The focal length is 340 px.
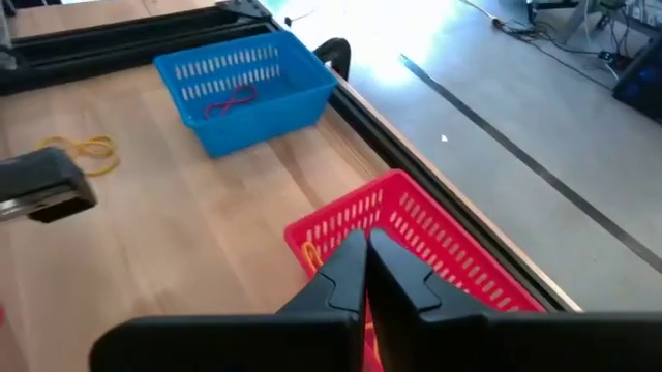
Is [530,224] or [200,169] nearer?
[200,169]

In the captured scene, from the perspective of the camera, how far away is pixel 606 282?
1.352m

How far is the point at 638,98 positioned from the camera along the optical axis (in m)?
2.152

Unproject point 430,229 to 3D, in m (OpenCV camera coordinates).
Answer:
(0.075, 0.034, 0.269)

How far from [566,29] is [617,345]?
3.303m

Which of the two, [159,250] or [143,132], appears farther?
[143,132]

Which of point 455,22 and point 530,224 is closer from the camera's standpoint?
point 530,224

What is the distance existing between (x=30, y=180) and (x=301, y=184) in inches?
8.10

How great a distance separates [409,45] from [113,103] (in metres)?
2.255

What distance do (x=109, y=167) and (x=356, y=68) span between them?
1912 millimetres

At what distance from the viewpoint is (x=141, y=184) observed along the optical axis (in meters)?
0.303

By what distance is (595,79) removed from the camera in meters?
2.345

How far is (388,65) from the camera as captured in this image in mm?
2120

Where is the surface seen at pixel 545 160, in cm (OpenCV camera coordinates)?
(109.5, -14.2, 175.7)

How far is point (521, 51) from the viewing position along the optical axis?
2448mm

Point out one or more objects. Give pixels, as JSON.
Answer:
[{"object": "reddish band", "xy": [230, 102]}]

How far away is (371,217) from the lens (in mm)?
292

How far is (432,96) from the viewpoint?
1.974 meters
